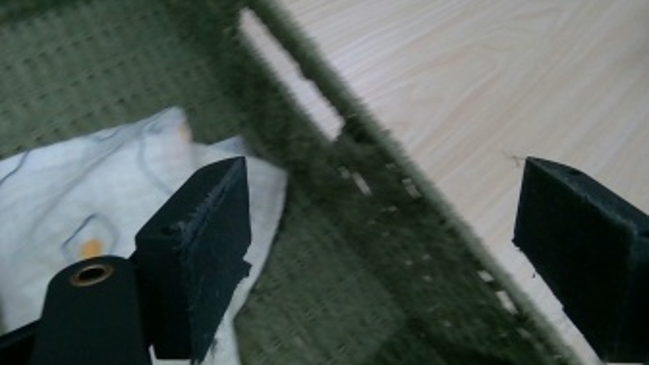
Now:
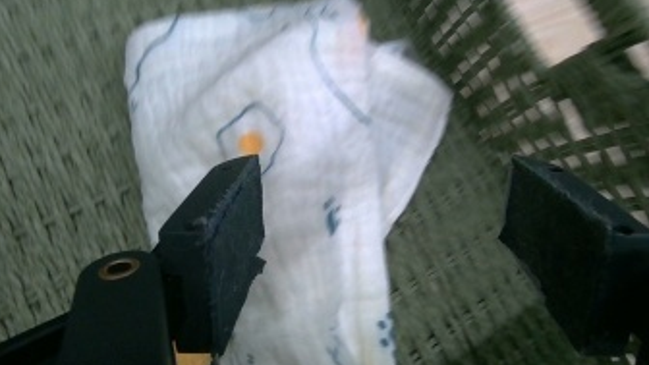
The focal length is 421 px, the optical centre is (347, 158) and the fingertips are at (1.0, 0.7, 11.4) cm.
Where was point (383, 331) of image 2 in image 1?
out of view
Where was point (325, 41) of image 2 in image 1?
[152, 153]
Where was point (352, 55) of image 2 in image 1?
[178, 159]
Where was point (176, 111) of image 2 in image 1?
[26, 232]
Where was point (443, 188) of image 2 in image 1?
[294, 252]
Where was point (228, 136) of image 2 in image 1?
[72, 245]
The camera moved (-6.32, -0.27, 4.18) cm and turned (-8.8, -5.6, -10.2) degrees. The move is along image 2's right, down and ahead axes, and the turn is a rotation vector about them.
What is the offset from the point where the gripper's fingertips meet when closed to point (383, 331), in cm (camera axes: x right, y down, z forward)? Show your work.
Match in image 1: out of view, so can't triangulate
Depth ≈ 17.1 cm
Right of the camera = (x - centre x) · depth / focal length = (383 - 347) · 17.1 / 421 = 1.5 cm
Down from the camera = (y - centre y) · depth / focal length = (331 - 158) · 17.1 / 421 = 7.0 cm
From the fingertips = (right, down, depth) - fingertips = (1.5, 7.0, 17.1) - (1.0, 0.7, 11.4) = (0.5, 6.3, 5.7) cm
Would the fingertips close on that exact spot? no
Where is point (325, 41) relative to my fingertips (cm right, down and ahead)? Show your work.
Match in image 1: (152, 153)
Lens distortion: small
Without the rotation = (152, 153) rotated by (8.8, 5.6, 10.2) degrees = (206, 59)
Shift in x = 206 - 325 = -119 px
Pixels from centre = 206 - 347 = -141 px
Depth = (focal length · move right - pixels from centre · move ahead) / shift = (421 · (-6.32) - (-141) · 4.18) / (-119) = (-2660.72 - (-589.38)) / (-119) = -2071.34 / (-119) = 17.4 cm
Right of the camera = (x - centre x) · depth / focal length = (325 - 347) · 17.4 / 421 = -0.9 cm
Down from the camera = (y - centre y) · depth / focal length = (41 - 158) · 17.4 / 421 = -4.8 cm
From the fingertips = (right, down, depth) - fingertips = (-0.9, -4.8, 17.4) - (1.0, 0.7, 11.4) = (-1.9, -5.5, 6.0) cm
Would the fingertips close on that exact spot? no
